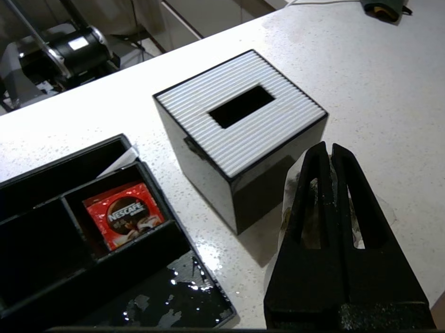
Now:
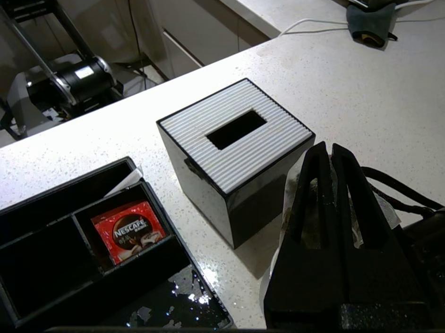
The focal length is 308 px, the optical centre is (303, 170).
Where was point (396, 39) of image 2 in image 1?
[410, 14]
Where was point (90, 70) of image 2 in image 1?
[85, 42]
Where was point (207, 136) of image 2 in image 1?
[209, 112]
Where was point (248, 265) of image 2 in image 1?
[252, 252]
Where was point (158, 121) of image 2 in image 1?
[155, 95]
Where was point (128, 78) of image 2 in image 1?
[125, 51]
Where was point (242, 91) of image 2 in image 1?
[247, 64]
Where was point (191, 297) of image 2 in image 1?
[191, 285]
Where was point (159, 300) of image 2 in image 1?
[158, 288]
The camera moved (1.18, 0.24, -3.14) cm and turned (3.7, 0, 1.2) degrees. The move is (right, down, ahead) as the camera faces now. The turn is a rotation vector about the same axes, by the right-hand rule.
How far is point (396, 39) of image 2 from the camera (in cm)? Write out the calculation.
In image 1: (410, 14)
Lens distortion: small
Without the rotation = (410, 14) rotated by (-3.7, 0, -1.2) degrees = (404, 36)
Parallax in x = 404 - 396 = 8 px, too small to triangulate
Depth ~ 78.6 cm
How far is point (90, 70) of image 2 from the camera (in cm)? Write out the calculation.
In image 1: (85, 42)
Lens distortion: small
Without the rotation = (85, 42) rotated by (-3.7, 0, -1.2) degrees = (88, 69)
Parallax in x = 88 - 90 = -2 px, too small to triangulate
Depth ~ 115.4 cm
